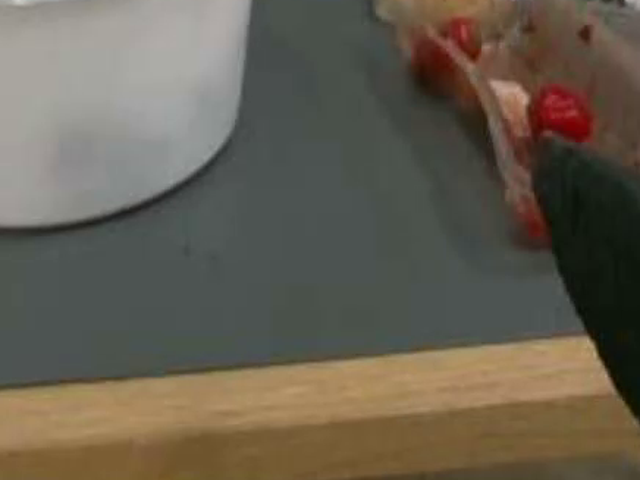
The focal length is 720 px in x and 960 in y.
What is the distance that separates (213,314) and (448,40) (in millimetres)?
197

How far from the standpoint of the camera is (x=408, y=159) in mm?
367

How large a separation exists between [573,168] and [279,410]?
0.502 feet

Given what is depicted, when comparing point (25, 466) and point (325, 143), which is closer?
point (25, 466)

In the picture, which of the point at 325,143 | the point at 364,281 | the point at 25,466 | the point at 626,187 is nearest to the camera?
the point at 626,187

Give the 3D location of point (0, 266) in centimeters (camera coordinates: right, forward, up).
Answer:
(-14.3, 30.3, -0.9)

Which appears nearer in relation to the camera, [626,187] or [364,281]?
[626,187]

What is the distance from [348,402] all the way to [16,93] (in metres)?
0.163

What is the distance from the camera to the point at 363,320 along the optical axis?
0.283 metres

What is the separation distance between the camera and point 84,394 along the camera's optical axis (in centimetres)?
25.5

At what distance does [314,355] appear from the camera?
0.887 feet

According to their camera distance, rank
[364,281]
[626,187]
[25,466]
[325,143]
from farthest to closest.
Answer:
[325,143] > [364,281] > [25,466] > [626,187]

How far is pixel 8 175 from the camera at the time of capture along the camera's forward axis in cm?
30.2

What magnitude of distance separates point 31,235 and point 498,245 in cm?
20.8

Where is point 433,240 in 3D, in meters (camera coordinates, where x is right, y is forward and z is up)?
(0.047, 0.320, 0.001)

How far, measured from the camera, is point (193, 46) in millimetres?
309

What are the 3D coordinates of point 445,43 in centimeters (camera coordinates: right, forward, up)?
(6.8, 40.3, 8.2)

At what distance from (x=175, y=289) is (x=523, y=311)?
0.135m

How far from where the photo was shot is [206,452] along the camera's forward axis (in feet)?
0.845

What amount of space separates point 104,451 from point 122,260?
7.5cm

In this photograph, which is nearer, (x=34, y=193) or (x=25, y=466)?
(x=25, y=466)

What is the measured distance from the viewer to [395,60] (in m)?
0.451

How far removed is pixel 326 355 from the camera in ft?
0.888
